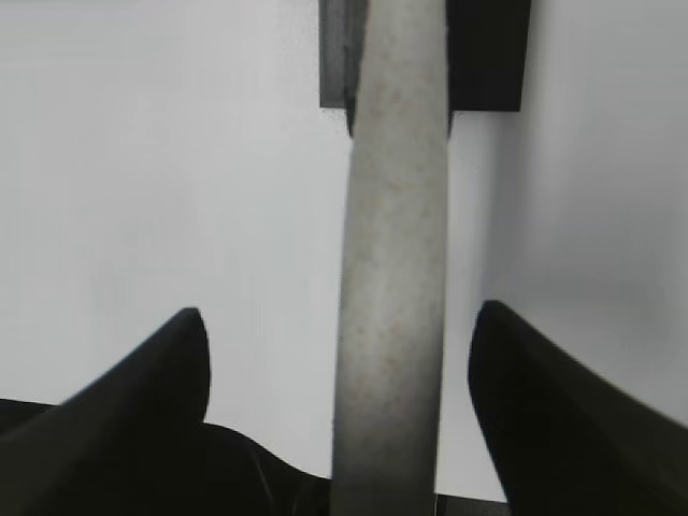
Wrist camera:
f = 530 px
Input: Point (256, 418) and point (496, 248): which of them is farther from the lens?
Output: point (256, 418)
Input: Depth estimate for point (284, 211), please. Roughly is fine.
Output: 24 cm
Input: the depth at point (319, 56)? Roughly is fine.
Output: 21 cm
